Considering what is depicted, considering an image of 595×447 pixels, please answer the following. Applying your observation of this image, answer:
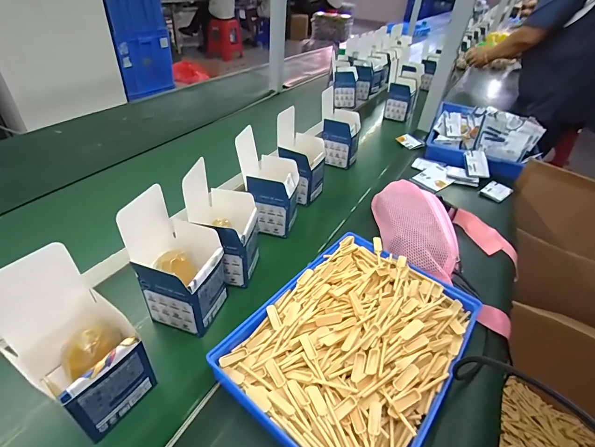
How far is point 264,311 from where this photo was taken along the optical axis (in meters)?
0.447

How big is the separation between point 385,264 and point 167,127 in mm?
820

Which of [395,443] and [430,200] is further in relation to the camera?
[430,200]

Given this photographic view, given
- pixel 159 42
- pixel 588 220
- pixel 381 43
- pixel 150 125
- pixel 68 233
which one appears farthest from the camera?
pixel 159 42

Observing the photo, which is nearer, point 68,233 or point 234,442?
point 234,442

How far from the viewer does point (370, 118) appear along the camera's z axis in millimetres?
1476

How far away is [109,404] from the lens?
34.4 cm

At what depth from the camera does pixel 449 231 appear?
57.0cm

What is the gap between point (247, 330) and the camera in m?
0.423

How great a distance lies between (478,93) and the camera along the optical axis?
2061 mm

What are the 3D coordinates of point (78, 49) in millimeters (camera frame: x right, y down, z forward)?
(-1253, -993, 1882)

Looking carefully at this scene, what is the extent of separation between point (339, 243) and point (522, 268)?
2.221 feet

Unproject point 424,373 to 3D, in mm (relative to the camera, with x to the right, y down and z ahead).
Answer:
(147, 173, 380)

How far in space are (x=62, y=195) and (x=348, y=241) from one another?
1.975 feet

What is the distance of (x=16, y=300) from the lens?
312 millimetres

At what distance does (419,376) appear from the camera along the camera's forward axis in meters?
0.378

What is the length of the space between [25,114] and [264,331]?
2020 millimetres

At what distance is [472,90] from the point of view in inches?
81.50

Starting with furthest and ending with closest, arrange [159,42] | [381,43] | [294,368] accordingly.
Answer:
[159,42]
[381,43]
[294,368]

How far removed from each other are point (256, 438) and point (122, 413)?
151mm

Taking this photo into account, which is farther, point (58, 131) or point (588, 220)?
point (58, 131)

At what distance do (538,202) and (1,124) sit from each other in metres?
2.410

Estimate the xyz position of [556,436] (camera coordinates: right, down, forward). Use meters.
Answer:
(0.585, 0.480, 0.742)
